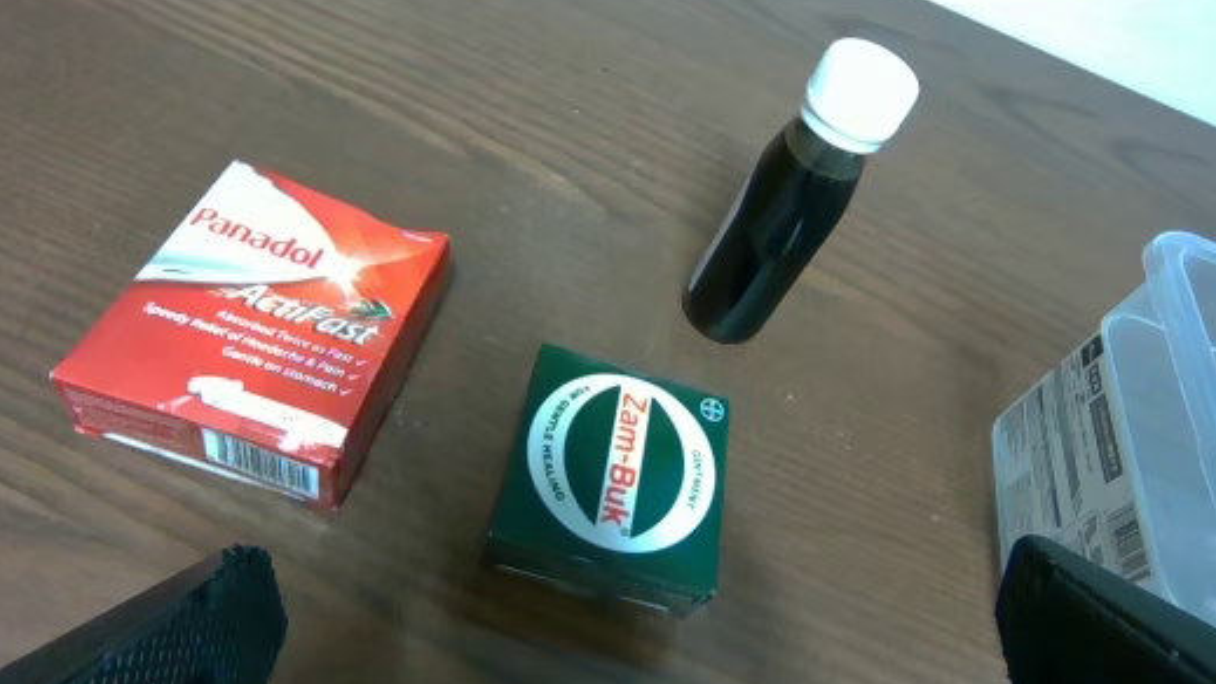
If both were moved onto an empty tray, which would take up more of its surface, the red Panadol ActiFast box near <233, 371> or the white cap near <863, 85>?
the red Panadol ActiFast box
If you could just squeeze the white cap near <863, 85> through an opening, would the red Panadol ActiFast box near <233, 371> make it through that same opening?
no
